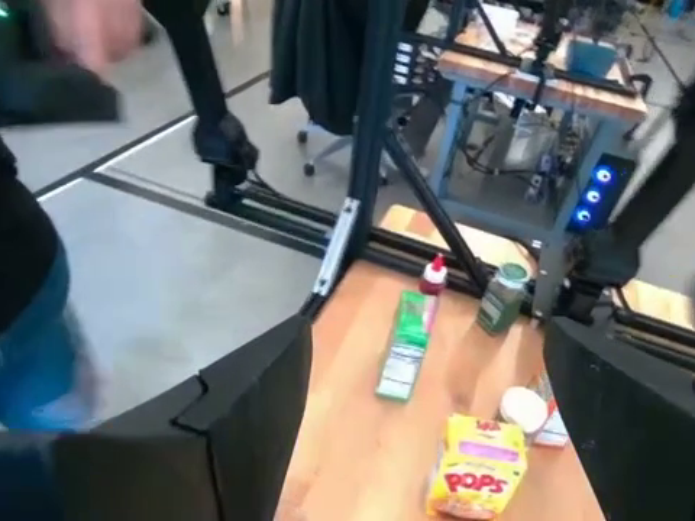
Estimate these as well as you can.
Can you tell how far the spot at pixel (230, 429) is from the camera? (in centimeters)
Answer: 6.6 centimeters
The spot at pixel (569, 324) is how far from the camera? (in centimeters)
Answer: 9.5 centimeters
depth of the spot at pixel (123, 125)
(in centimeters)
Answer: 284.6 centimeters
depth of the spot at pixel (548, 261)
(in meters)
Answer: 0.779 meters
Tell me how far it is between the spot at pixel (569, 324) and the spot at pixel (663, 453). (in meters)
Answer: 0.034 meters
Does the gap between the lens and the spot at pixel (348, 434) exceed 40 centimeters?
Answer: yes
